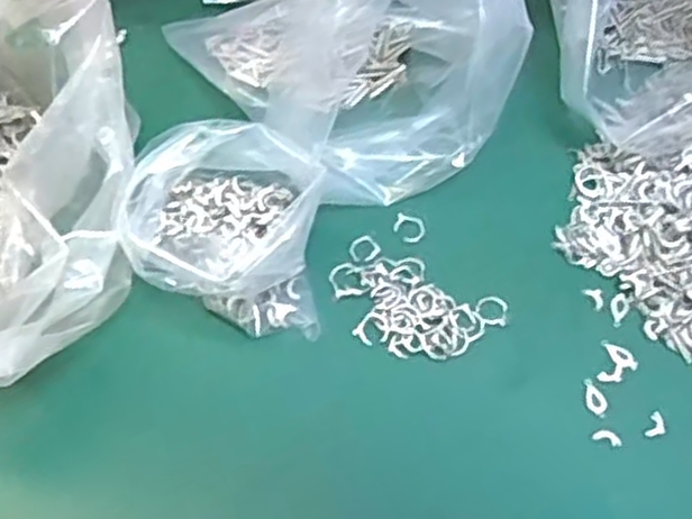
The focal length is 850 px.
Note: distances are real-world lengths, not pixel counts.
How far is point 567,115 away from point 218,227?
24.4cm

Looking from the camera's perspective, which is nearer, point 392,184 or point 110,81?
point 110,81

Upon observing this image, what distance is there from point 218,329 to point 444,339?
122mm

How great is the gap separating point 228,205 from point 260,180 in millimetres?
37

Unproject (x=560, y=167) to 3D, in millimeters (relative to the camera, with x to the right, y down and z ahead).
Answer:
(131, -56, 527)

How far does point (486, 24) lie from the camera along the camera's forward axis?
0.468 meters

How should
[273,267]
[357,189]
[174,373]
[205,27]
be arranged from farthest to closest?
[205,27], [357,189], [174,373], [273,267]

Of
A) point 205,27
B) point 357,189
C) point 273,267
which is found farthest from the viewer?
point 205,27

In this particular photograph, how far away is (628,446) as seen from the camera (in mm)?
436

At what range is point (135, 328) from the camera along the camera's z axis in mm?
454

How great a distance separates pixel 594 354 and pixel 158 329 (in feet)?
0.773

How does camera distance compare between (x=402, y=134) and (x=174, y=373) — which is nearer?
(x=174, y=373)

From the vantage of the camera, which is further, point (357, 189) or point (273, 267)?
point (357, 189)

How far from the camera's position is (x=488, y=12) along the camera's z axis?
466 millimetres

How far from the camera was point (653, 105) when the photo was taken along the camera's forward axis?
21.83 inches

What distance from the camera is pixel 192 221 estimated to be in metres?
0.451

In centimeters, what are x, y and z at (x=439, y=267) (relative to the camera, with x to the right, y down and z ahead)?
(5.4, 0.5, 48.9)

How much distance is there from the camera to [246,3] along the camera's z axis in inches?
22.86

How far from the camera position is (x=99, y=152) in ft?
1.502

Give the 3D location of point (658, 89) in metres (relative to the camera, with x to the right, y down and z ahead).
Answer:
(0.203, -0.110, 0.561)

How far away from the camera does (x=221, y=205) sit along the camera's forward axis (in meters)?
0.452

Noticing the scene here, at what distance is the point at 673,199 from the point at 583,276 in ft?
0.236

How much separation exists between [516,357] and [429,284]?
0.060 meters
